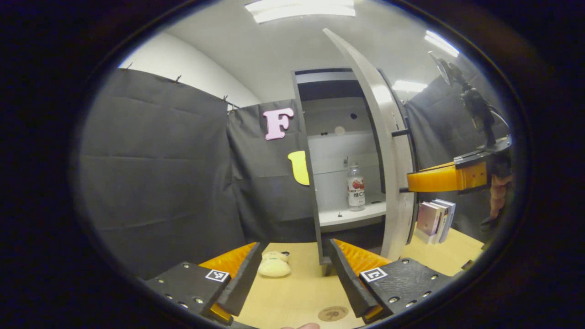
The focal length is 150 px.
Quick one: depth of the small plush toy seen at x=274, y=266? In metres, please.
around 0.578 meters

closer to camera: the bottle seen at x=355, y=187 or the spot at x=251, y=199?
the bottle seen at x=355, y=187

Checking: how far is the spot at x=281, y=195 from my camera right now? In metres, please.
around 1.159 meters

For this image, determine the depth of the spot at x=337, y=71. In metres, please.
around 0.478 meters

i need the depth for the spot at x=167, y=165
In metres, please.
around 0.662 meters

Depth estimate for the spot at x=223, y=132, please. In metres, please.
around 1.207 meters

